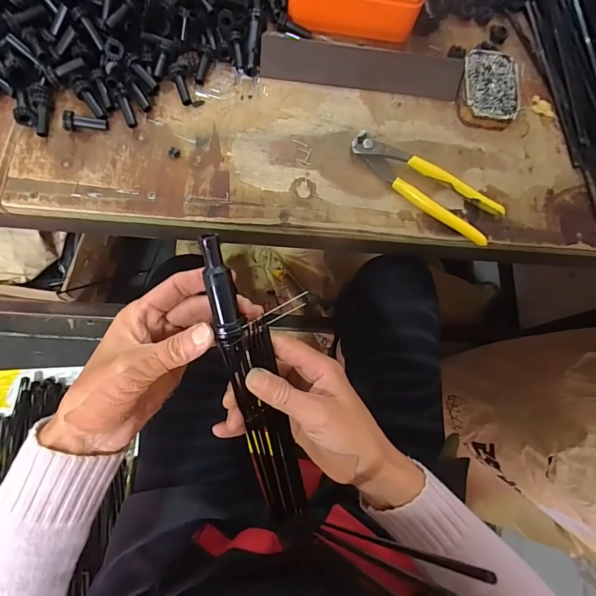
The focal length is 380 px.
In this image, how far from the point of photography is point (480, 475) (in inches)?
32.18

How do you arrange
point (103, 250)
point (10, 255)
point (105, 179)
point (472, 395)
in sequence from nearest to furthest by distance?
point (105, 179) → point (472, 395) → point (10, 255) → point (103, 250)

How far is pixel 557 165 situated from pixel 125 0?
472 millimetres

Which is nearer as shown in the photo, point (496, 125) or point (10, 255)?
point (496, 125)

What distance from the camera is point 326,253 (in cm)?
100.8

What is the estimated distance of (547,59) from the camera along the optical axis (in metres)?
0.435

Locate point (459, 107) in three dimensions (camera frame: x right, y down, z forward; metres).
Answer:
(0.177, -0.208, 0.417)

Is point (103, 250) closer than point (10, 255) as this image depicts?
No

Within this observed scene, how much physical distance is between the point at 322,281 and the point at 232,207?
674 millimetres

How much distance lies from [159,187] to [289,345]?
20.8cm

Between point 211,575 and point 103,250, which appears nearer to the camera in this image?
point 211,575

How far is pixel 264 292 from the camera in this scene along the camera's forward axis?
107.8 centimetres

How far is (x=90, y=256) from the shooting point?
0.884m

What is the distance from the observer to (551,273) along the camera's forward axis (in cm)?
86.0

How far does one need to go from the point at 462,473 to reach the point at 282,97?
473 millimetres

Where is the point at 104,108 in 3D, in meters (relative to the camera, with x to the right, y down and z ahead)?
(-0.191, -0.186, 0.375)

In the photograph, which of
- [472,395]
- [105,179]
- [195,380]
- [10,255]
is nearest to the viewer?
[105,179]

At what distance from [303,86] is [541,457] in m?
0.580

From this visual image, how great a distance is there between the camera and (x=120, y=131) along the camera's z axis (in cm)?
37.6

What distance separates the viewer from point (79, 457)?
0.256m

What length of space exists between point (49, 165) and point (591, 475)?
2.339ft

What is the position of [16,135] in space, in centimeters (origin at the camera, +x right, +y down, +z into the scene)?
(-26.9, -15.6, 36.5)

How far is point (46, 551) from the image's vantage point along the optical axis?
0.855ft
